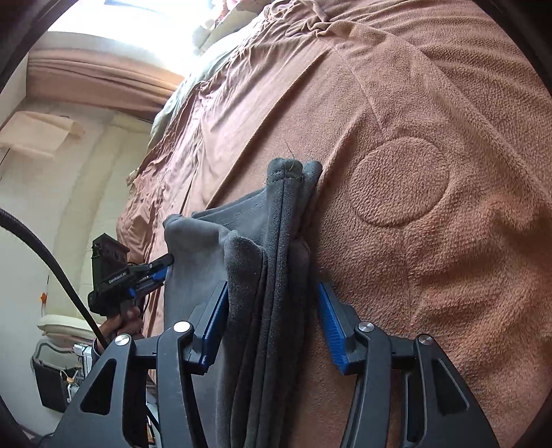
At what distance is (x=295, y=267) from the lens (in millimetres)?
110

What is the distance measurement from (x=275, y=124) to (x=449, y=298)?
222 mm

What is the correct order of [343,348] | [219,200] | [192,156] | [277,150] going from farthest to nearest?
[192,156] → [219,200] → [277,150] → [343,348]

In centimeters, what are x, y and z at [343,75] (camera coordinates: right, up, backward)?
(6.3, 13.4, -15.0)

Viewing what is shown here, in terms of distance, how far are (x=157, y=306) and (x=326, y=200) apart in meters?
0.463

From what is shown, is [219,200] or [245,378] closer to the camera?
[245,378]

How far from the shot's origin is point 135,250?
2.606 ft

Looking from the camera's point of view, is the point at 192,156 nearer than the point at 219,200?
No

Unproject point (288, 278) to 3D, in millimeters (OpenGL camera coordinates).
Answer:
(8, -26, -106)

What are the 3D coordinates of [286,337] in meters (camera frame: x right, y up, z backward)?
(0.008, -0.057, -0.103)

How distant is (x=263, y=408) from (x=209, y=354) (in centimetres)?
5.9

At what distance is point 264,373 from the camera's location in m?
0.093

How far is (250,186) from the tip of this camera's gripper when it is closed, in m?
0.129

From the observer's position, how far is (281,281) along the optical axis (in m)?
0.101

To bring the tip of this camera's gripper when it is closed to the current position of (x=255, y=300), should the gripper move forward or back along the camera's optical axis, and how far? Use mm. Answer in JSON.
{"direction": "back", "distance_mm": 30}

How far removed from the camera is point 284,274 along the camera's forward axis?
0.102 meters

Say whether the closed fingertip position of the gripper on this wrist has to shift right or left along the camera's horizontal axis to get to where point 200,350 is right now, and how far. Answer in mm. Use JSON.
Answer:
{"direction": "left", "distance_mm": 27}

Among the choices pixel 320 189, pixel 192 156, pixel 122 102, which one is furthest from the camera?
pixel 122 102

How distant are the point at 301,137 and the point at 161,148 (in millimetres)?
856

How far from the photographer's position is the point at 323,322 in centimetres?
9.1

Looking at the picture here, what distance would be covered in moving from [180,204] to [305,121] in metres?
0.371

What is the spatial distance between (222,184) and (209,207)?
4.2 cm

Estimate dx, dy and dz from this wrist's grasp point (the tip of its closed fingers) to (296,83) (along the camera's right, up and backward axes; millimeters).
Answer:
(25, 194, -69)

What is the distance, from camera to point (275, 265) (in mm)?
104

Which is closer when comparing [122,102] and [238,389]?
[238,389]

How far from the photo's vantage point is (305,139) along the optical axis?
17.7cm

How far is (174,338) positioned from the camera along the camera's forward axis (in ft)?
0.214
